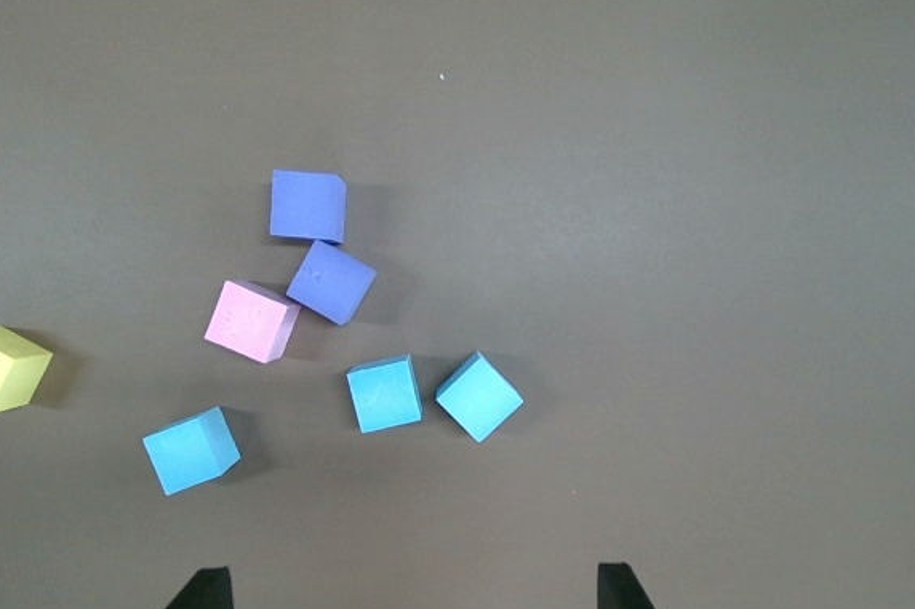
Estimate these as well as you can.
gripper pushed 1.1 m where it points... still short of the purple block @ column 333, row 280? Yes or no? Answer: No.
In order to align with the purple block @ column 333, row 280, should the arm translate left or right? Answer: Left.
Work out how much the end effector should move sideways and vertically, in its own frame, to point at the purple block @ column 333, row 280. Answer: Left 0.101 m; up 0.077 m.
